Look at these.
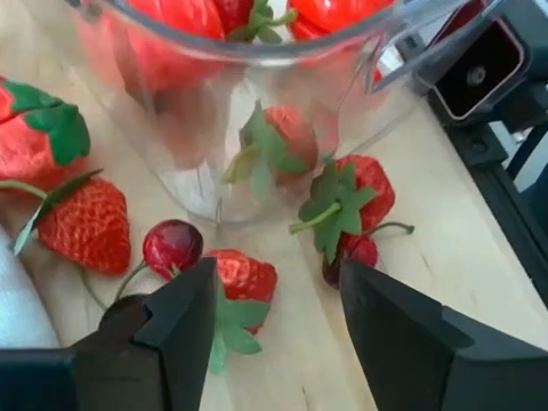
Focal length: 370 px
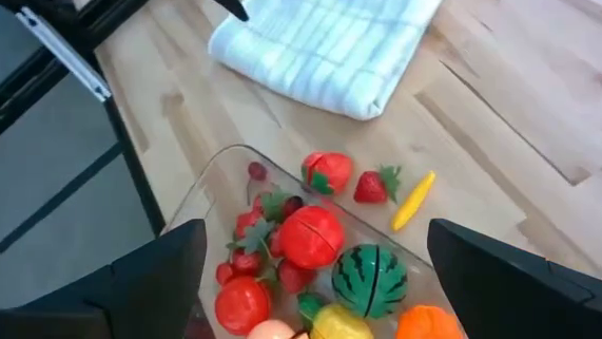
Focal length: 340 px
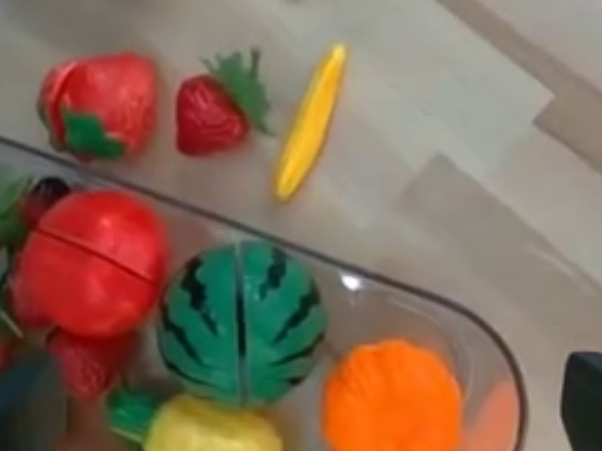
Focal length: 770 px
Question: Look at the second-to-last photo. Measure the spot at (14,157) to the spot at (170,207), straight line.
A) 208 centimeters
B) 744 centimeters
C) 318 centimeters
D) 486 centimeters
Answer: A

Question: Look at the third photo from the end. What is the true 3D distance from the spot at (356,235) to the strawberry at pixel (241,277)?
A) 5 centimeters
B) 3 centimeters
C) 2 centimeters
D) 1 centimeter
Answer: A

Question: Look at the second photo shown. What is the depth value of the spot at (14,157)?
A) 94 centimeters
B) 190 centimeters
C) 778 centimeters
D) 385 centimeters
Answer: B

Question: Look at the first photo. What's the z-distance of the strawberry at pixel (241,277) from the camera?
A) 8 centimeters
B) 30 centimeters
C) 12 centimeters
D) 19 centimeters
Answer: C

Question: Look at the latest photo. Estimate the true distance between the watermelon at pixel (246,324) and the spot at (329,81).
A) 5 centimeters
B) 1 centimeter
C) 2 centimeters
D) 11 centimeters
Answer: D

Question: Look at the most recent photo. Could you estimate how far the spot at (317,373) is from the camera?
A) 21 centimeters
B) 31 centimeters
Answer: B

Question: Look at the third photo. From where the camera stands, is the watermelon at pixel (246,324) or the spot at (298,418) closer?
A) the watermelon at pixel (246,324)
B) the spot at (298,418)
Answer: A

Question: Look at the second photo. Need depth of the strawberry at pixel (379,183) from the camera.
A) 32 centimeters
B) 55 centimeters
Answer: A

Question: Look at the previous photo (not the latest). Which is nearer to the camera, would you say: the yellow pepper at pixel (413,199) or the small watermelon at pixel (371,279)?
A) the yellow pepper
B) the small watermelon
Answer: B

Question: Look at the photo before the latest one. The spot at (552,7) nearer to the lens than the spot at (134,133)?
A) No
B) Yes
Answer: B

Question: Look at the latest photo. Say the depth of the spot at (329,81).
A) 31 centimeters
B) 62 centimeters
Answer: A

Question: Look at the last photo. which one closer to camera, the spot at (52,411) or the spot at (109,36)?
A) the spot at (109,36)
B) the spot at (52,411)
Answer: B

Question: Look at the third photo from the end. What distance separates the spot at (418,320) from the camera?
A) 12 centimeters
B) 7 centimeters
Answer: B

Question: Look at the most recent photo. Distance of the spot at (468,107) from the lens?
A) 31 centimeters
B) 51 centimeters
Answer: A

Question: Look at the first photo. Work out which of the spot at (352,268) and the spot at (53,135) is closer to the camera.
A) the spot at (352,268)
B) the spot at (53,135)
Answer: A

